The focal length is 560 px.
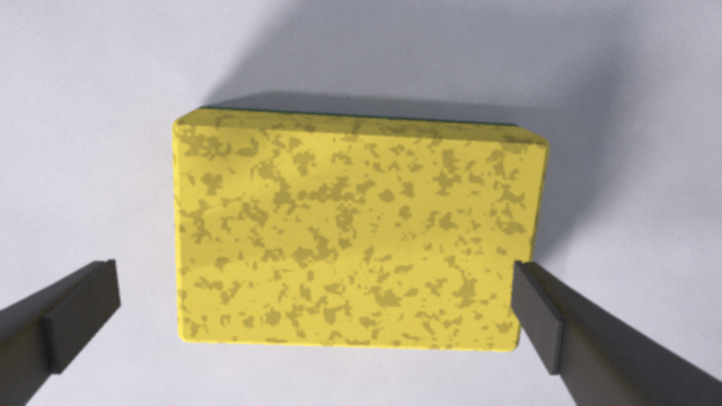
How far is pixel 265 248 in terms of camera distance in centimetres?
16.2

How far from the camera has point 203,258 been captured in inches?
6.36

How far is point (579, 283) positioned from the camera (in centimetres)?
20.1

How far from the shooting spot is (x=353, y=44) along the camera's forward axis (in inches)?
6.87

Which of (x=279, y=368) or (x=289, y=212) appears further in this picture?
(x=279, y=368)

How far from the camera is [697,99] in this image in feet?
0.607

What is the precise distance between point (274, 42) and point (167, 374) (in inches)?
4.84

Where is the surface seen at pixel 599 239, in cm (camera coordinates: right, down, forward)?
(8.3, 1.3, 19.7)

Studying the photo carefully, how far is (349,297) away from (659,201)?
0.113 meters

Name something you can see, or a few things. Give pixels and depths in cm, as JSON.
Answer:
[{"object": "sponge", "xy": [352, 228], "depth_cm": 16.1}]

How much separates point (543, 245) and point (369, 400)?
0.281 feet

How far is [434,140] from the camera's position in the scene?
0.510 ft

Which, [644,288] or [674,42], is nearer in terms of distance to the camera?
[674,42]

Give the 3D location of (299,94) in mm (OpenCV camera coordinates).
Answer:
(-19, -34, 178)

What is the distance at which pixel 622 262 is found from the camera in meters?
0.200

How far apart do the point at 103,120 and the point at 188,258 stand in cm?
5.5

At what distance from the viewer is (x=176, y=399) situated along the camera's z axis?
0.206 m
